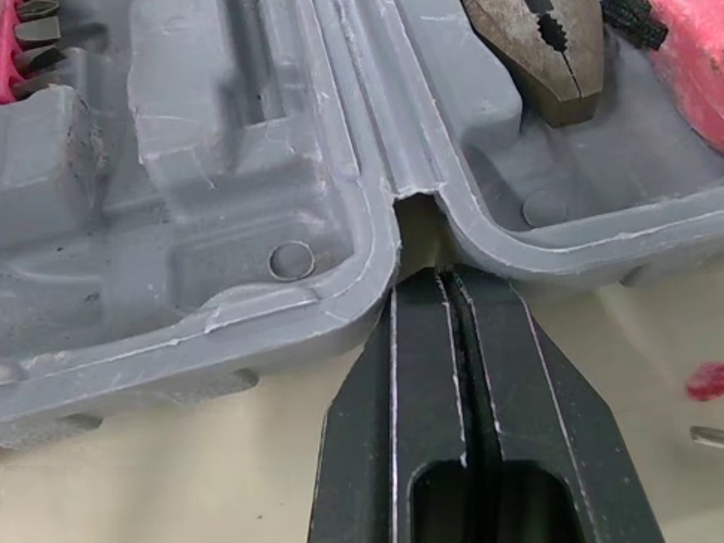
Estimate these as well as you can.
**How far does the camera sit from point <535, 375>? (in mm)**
Estimated at 69 mm.

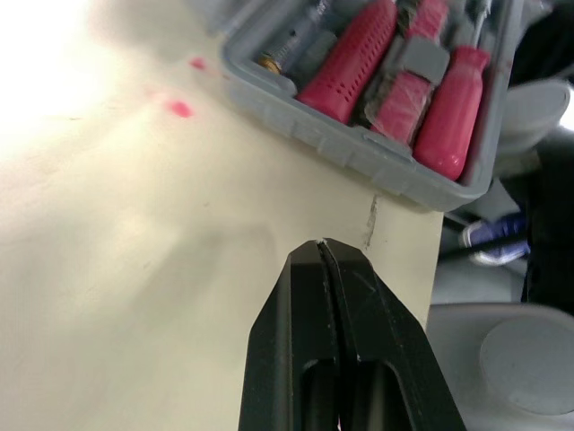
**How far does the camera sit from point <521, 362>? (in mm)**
Estimated at 197 mm.

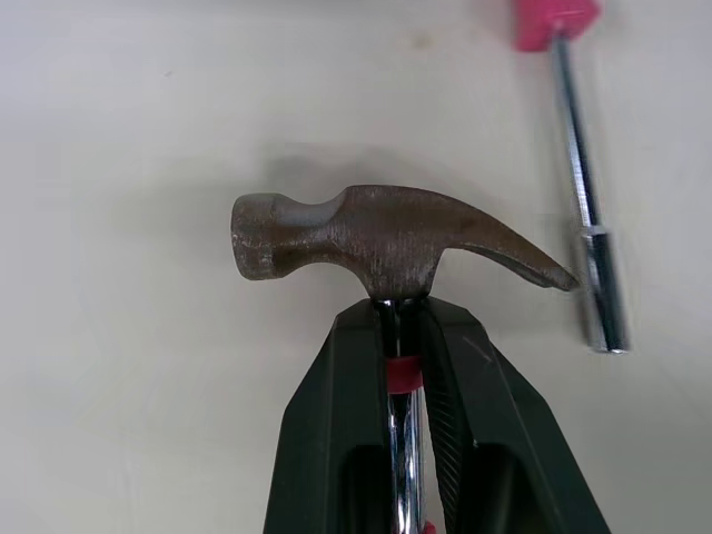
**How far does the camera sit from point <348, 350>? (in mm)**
Estimated at 74 mm.

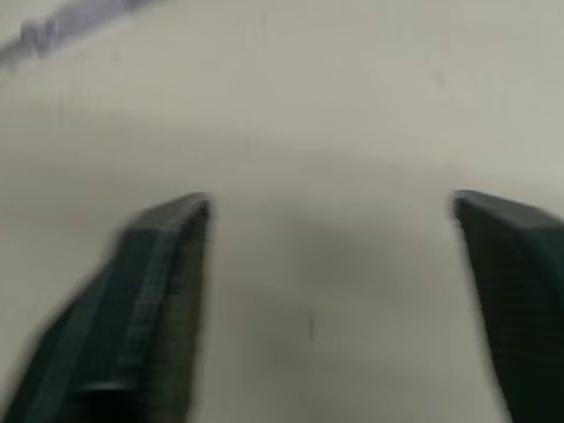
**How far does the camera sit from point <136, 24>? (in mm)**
Estimated at 230 mm.

